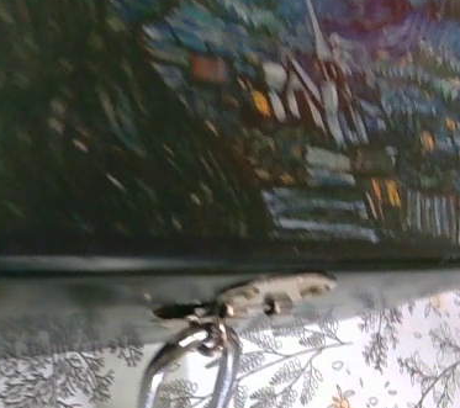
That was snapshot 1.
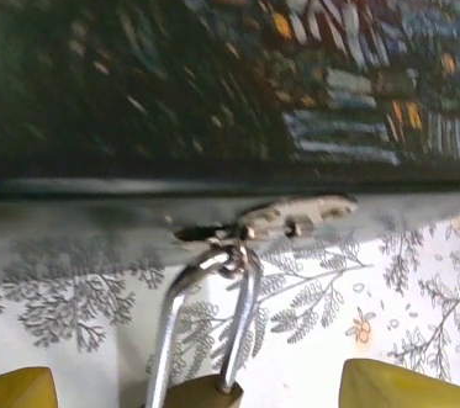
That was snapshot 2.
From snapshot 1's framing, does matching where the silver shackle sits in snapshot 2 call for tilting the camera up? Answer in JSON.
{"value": "no"}
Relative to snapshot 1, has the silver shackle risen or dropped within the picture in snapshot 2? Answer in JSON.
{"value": "risen"}
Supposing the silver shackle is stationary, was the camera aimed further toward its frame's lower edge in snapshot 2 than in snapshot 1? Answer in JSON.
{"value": "yes"}
